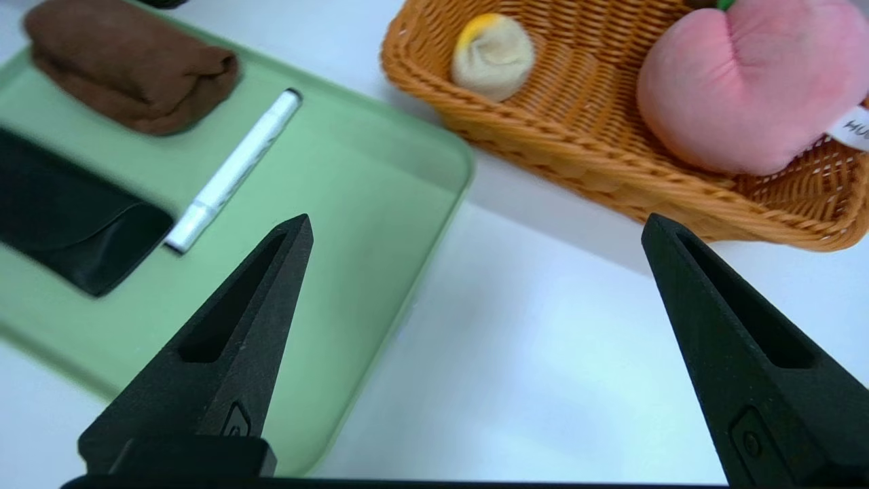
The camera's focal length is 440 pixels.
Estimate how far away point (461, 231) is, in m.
0.32
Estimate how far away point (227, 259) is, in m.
0.30
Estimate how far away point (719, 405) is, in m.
0.09
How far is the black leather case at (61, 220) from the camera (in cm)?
27.2
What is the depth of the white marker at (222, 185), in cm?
32.4
